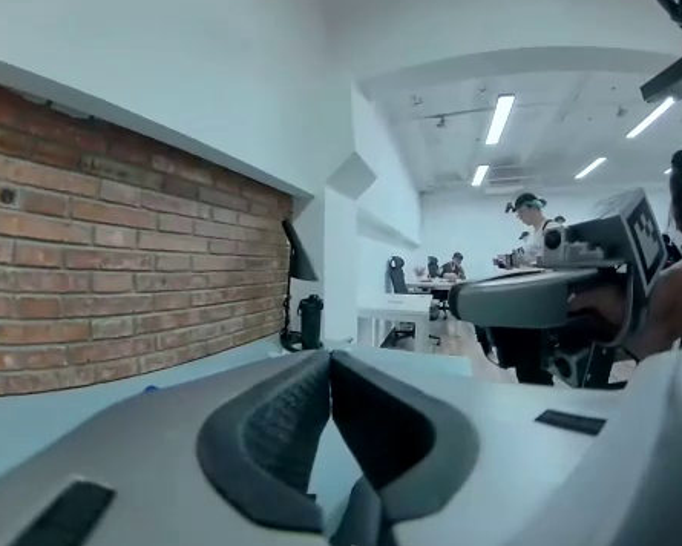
How much is the distance from the point at <460, 197> to the point at <311, 62>, in cm? Format: JSON
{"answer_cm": 480.4}
what is distance of the point at <334, 66> to the camera
Answer in cm. Format: JSON
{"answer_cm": 106.8}
What's the distance from my viewpoint to the point at <229, 324>, in cm? Format: JSON
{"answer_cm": 79.8}
I need to know if the point at <350, 250> is closer than 200 cm to the camera. Format: JSON
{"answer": true}
